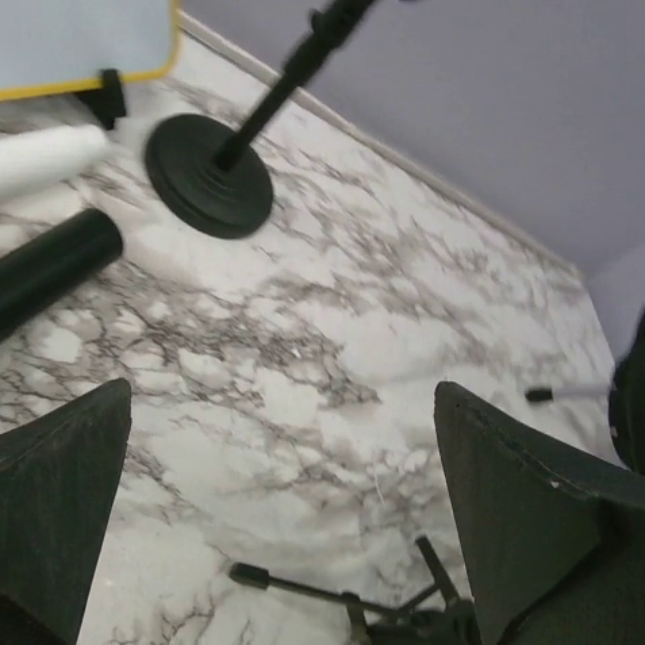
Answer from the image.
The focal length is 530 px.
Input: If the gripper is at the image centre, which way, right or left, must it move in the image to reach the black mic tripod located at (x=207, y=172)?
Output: left
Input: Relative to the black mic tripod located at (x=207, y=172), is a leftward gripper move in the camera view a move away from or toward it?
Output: toward
